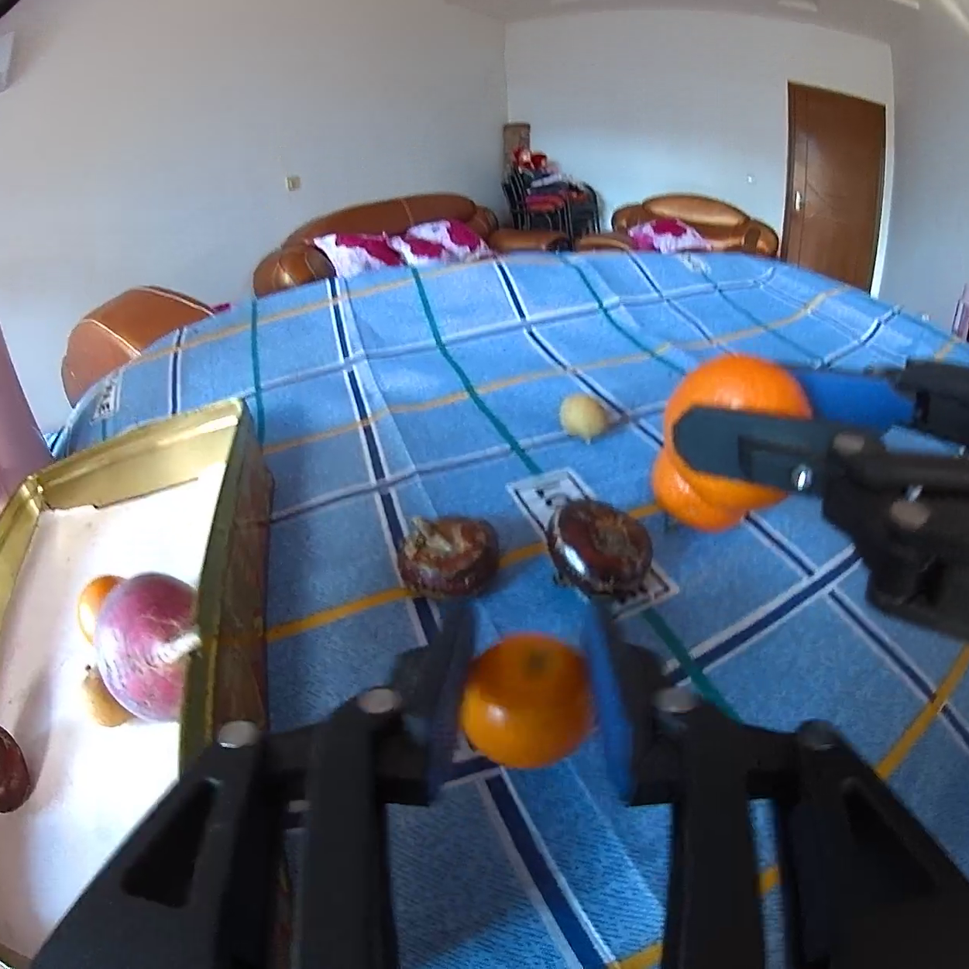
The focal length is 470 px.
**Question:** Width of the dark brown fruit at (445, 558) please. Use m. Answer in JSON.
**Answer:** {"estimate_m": 0.039}

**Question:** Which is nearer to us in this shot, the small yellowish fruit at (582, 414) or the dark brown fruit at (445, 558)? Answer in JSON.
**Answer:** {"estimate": "dark brown fruit"}

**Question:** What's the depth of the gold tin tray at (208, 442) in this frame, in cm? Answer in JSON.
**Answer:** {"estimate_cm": 23.2}

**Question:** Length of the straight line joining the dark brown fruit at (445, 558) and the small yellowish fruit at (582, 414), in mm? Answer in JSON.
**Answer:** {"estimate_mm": 129}

